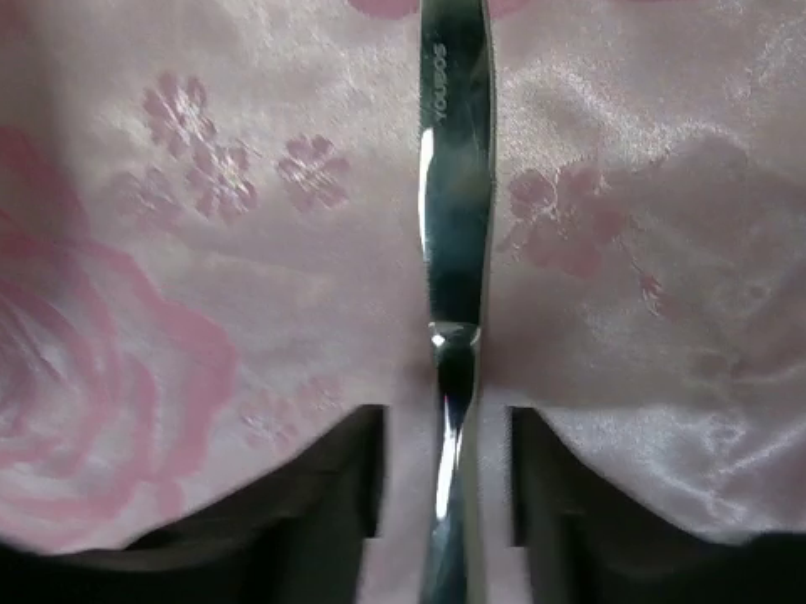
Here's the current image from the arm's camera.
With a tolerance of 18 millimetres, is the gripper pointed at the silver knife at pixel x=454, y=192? no
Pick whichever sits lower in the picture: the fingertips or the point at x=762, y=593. the point at x=762, y=593
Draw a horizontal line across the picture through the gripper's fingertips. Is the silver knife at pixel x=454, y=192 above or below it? above
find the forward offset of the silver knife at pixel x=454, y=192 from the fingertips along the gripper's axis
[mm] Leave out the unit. 36
